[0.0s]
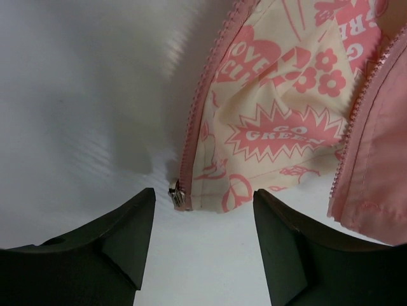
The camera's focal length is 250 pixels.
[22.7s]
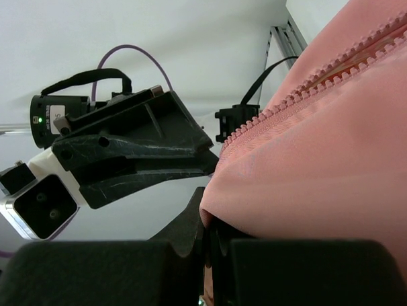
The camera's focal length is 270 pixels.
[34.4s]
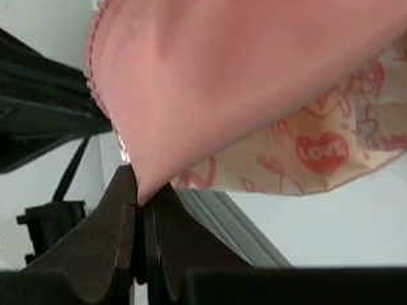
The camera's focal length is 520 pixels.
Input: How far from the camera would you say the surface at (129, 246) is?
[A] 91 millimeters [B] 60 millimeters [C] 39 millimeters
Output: A
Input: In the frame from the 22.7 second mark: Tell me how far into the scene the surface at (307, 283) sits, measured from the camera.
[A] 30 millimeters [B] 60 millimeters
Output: A
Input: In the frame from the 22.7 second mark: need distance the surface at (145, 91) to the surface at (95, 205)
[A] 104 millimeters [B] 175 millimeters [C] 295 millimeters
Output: A
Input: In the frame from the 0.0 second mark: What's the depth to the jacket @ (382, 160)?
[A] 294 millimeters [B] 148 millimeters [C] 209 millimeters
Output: B
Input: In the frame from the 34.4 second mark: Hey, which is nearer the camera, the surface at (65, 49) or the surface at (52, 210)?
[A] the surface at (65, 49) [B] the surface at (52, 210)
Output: B
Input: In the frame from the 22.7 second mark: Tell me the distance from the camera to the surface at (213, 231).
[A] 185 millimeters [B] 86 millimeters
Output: B
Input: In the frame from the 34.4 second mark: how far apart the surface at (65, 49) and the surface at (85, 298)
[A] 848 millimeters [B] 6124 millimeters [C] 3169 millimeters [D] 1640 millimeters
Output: A
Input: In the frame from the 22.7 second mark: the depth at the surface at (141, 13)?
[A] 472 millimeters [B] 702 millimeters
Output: B
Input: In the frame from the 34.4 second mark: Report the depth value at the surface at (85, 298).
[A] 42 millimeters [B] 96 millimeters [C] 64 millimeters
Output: A
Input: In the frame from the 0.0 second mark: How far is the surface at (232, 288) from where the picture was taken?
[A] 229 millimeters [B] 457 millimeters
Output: A
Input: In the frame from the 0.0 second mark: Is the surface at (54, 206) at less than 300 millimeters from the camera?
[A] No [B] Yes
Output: B
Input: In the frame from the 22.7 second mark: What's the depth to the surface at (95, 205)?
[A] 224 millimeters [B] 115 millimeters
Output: A
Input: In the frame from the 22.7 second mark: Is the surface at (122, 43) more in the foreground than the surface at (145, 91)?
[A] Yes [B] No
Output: B
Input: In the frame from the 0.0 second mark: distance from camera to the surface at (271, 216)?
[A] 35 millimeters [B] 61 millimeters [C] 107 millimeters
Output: C
